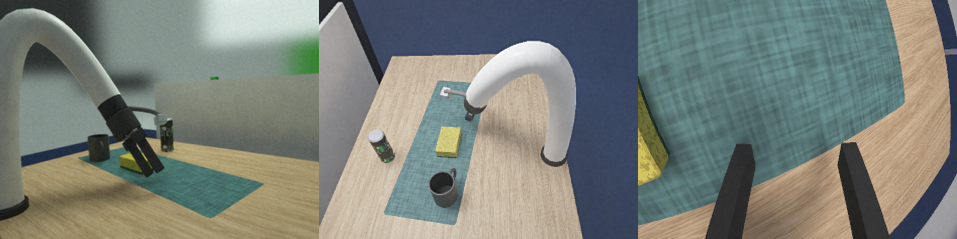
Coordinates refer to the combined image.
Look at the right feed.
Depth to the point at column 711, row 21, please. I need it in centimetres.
12 cm
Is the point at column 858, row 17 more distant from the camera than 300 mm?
no
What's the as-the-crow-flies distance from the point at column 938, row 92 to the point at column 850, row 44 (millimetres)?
275 mm
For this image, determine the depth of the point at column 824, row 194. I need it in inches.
8 in
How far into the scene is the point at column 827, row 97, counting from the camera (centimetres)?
19 cm
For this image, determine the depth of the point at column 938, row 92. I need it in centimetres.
32 cm
